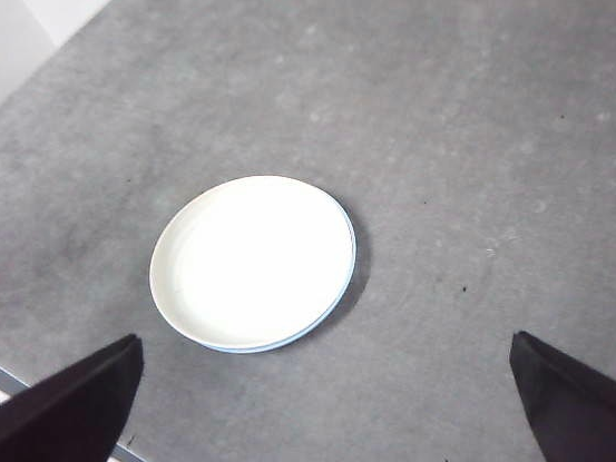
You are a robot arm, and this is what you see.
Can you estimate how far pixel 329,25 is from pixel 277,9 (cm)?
10.1
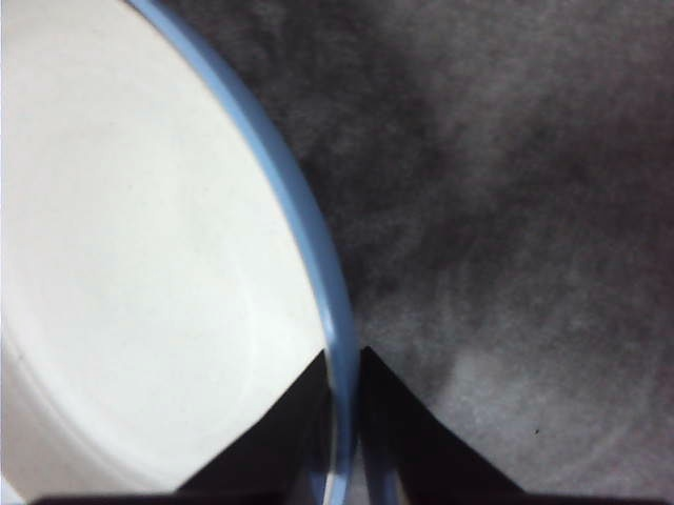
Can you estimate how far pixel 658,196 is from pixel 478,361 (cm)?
5.7
